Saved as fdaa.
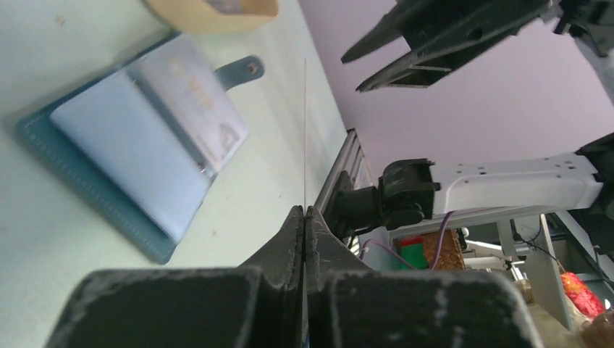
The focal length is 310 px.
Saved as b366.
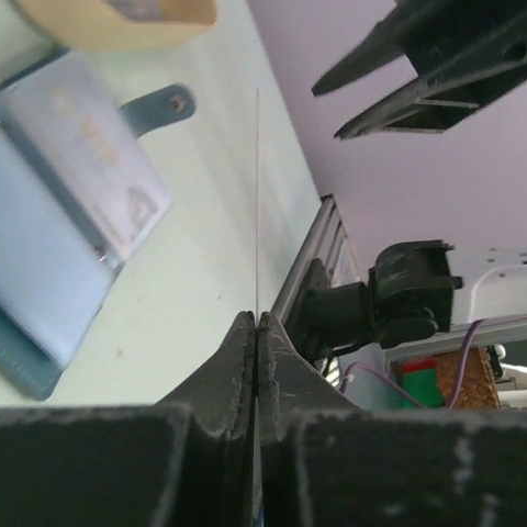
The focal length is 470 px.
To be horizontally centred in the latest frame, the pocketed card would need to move right.
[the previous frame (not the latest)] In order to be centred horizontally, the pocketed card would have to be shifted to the right.
